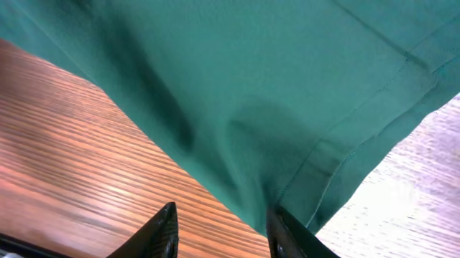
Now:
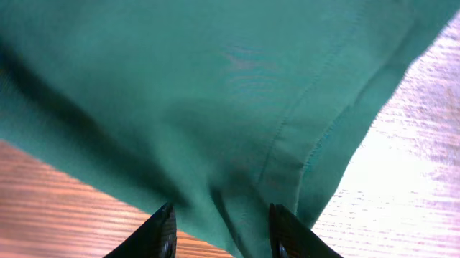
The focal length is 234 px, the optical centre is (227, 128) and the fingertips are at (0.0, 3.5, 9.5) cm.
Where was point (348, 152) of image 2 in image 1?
[364, 172]
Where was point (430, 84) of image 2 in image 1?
[439, 132]
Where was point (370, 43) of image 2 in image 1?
[399, 93]
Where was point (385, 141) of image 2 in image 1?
[395, 170]
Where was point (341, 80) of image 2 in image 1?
[371, 116]
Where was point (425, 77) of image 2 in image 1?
[436, 125]
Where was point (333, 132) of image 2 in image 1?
[356, 154]
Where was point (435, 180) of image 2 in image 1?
[430, 210]
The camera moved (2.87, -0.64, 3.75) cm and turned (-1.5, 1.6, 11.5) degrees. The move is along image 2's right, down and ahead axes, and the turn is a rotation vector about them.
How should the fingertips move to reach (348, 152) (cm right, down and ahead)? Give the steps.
Same point in image 1: (364, 172)
Lens distortion: small
Without the rotation = (364, 172) rotated by (1.5, -1.6, -11.5) degrees = (360, 138)
Disparity in y = 138 − 152 = -14 px
Pixels from centre = 138 − 128 = 10 px
Depth = (focal length × move down − pixels from centre × move ahead) ÷ disparity = (234 × (-0.64) − 10 × 3.75) ÷ (-14) = (-149.76 − 37.5) ÷ (-14) = -187.26 ÷ (-14) = 13.4 cm
Right of the camera = (x − centre x) × depth ÷ focal length = (348 − 227) × 13.4 ÷ 234 = 6.9 cm
Down from the camera = (y − centre y) × depth ÷ focal length = (152 − 128) × 13.4 ÷ 234 = 1.4 cm
From the fingertips = (right, down, depth) − fingertips = (6.9, 1.4, 13.4) − (0.0, 3.5, 9.5) = (6.9, -2.1, 3.9) cm
Between the fingers? no
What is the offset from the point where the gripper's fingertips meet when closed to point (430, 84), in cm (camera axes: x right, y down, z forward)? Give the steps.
Same point in image 1: (439, 132)
Lens distortion: small
Without the rotation = (439, 132) rotated by (1.5, -1.6, -11.5) degrees = (424, 85)
Disparity in x = 424 − 430 = -6 px, too small to triangulate
Estimated depth ≈ 12.2 cm
Right of the camera = (x − centre x) × depth ÷ focal length = (430 − 227) × 12.2 ÷ 234 = 10.6 cm
Down from the camera = (y − centre y) × depth ÷ focal length = (84 − 128) × 12.2 ÷ 234 = -2.3 cm
From the fingertips = (right, down, depth) − fingertips = (10.6, -2.3, 12.2) − (0.0, 3.5, 9.5) = (10.6, -5.8, 2.7) cm
Between the fingers? no
